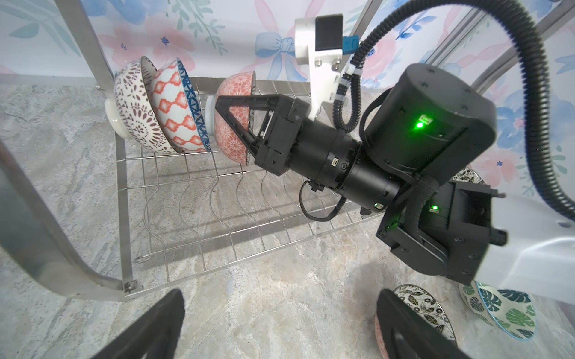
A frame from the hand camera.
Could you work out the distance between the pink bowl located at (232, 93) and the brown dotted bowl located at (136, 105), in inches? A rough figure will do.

4

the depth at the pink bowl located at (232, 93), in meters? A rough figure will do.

0.23

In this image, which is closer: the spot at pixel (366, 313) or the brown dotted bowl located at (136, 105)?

brown dotted bowl located at (136, 105)

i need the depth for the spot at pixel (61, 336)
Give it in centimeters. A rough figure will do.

21

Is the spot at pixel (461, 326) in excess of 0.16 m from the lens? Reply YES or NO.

YES

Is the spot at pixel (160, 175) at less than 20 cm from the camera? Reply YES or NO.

NO

